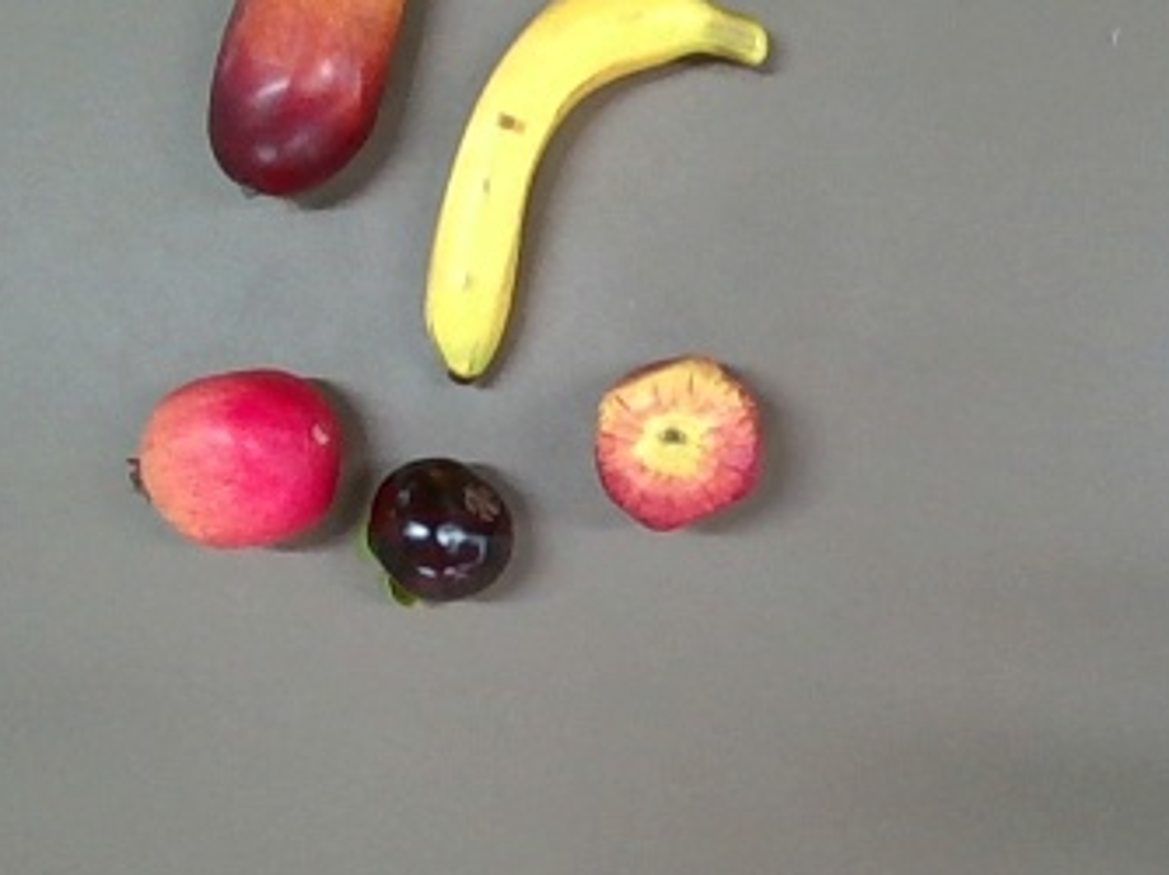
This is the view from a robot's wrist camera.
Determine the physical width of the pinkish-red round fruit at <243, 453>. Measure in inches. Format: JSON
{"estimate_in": 3.2}

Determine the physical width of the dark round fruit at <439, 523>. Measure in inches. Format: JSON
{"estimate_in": 2.3}

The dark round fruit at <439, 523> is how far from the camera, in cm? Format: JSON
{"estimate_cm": 54.8}

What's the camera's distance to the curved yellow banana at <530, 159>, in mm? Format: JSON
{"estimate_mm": 551}

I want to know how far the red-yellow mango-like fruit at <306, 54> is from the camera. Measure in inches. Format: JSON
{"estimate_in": 20.8}

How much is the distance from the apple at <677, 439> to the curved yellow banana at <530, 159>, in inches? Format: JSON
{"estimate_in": 5.2}

